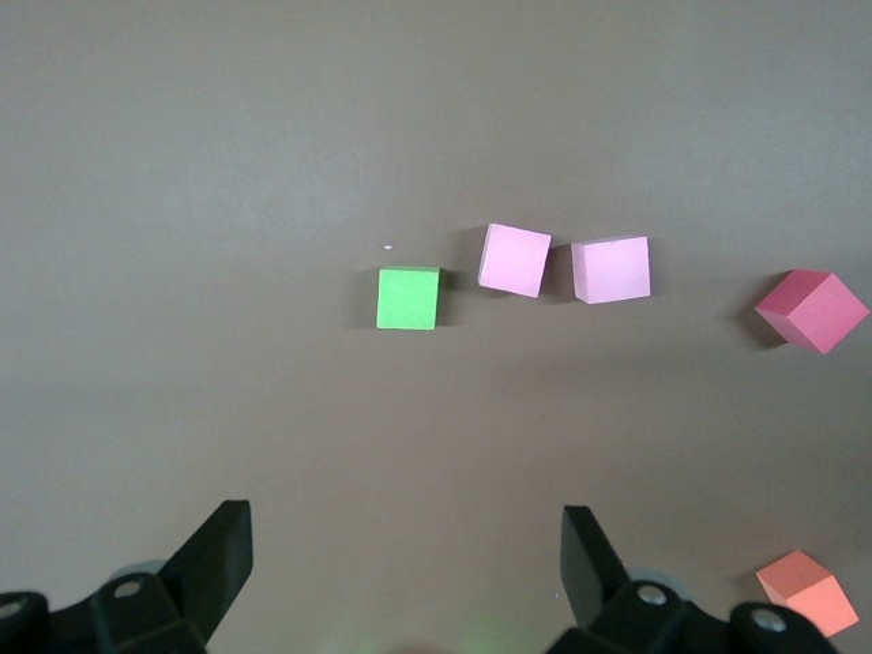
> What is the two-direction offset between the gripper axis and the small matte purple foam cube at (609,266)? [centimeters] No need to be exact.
18 to the right and 10 up
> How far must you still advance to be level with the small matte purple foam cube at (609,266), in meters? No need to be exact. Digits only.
0.37
